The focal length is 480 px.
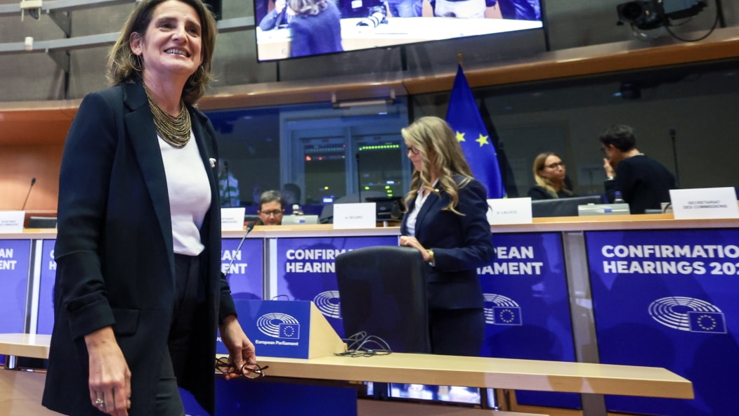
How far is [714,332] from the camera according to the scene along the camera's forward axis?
82.5 inches

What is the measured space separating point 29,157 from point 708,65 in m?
8.41

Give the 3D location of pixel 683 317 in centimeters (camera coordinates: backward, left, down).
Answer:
(-216, -137, 48)

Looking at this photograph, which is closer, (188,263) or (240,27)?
(188,263)

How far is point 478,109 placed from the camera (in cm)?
466

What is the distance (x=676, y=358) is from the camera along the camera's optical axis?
2141 mm

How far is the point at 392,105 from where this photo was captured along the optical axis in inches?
213

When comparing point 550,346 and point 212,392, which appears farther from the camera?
point 550,346

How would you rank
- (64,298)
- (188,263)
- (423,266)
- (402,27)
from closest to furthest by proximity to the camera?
(64,298), (188,263), (423,266), (402,27)

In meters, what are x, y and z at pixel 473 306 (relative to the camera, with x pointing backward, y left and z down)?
(-1.89, -0.40, 0.38)

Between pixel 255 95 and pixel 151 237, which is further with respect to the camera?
pixel 255 95

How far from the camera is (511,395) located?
3.69ft

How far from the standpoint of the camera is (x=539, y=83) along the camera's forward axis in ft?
16.5

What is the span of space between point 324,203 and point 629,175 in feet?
10.8

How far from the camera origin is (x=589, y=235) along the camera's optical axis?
237cm

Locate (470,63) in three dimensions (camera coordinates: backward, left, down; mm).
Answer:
(-4945, -1017, -1462)

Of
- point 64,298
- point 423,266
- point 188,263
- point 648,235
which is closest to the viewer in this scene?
point 64,298

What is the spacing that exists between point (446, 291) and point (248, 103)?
427 cm

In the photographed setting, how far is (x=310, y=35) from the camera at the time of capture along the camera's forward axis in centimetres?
494

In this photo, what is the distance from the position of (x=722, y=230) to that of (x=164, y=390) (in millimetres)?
2325

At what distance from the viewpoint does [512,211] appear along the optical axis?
8.39ft

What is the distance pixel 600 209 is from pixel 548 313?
1.96 ft

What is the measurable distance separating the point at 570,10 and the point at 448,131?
350 cm
